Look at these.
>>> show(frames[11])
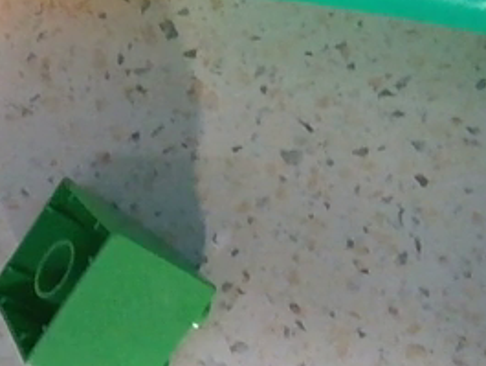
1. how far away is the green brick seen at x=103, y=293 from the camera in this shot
13.3 centimetres
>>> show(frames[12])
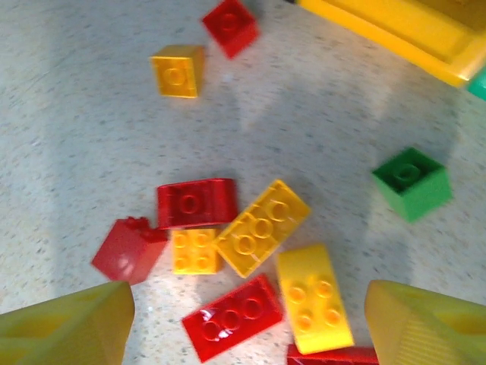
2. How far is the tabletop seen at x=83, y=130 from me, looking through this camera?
26.3 centimetres
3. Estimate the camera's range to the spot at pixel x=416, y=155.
19.0 centimetres
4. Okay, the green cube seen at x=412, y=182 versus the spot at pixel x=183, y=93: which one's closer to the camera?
the green cube seen at x=412, y=182
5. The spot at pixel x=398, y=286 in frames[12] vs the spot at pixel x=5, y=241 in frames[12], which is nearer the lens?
the spot at pixel x=398, y=286 in frames[12]
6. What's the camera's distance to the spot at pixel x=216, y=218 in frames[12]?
20.9 centimetres
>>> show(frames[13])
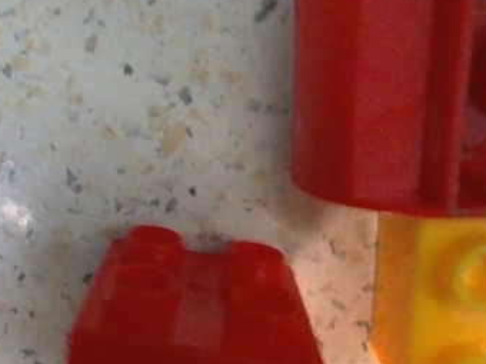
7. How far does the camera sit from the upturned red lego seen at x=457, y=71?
6.8 centimetres
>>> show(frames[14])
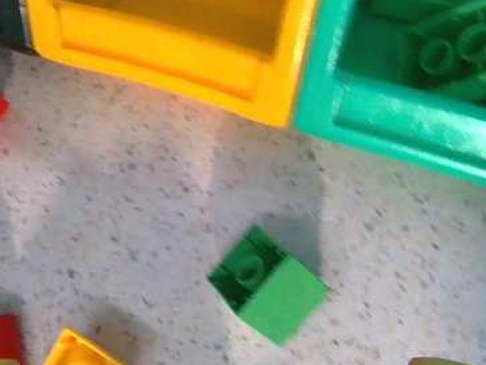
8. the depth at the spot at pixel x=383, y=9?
23.2 centimetres
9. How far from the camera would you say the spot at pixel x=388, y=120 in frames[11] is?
16.0 centimetres
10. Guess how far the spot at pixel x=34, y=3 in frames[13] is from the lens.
8.5 centimetres
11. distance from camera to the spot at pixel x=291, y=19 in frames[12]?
23.5 centimetres
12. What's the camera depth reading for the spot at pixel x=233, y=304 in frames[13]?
7.6 centimetres
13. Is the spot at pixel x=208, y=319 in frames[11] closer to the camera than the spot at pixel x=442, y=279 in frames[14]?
yes
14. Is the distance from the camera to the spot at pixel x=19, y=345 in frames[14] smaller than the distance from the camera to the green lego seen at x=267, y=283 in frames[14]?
no
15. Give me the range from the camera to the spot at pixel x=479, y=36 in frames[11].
16.0 centimetres
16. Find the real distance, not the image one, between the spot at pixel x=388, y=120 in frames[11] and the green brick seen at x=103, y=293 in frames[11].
7.1 centimetres
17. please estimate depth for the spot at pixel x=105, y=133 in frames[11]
16.6 centimetres
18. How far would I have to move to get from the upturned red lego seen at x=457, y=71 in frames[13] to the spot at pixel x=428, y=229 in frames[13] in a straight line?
2.2 centimetres
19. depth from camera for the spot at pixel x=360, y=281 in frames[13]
9.9 centimetres
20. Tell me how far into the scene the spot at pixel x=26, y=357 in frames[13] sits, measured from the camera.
10.1 centimetres
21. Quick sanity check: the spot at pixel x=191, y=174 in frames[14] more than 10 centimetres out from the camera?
yes
